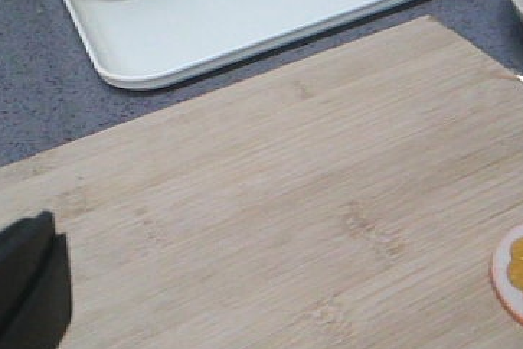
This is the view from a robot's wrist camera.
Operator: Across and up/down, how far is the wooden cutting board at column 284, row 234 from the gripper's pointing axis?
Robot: left 0.3 in, down 3.2 in
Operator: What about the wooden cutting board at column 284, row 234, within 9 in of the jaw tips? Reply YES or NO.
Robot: YES
